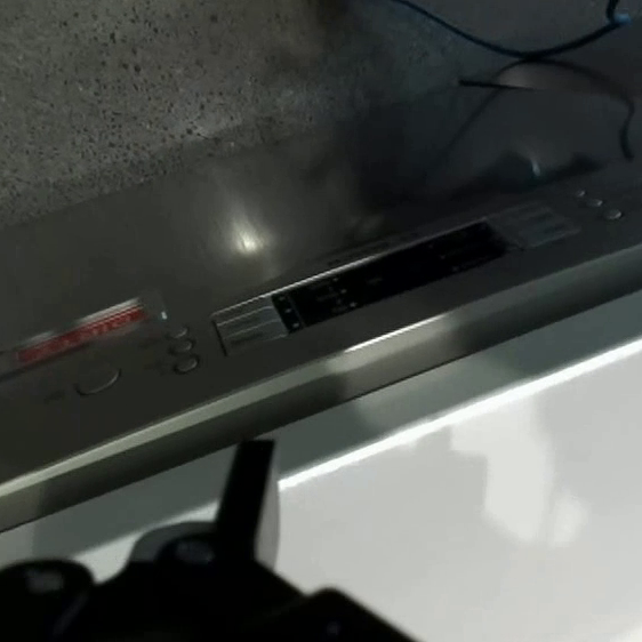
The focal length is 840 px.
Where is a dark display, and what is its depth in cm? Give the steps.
Location: (459, 250)
Edge pixels: (280, 314), (500, 236)
Size in pixels = √((500 − 280)² + (314 − 236)²) = 233 px
Actual size ≈ 11.6 cm
Distance = focal length × actual size / size in pixels = 840 × 11.6 / 233 = 41.8 cm
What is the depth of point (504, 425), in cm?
34.2
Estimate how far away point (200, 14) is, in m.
1.036
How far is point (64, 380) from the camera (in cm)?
40.4
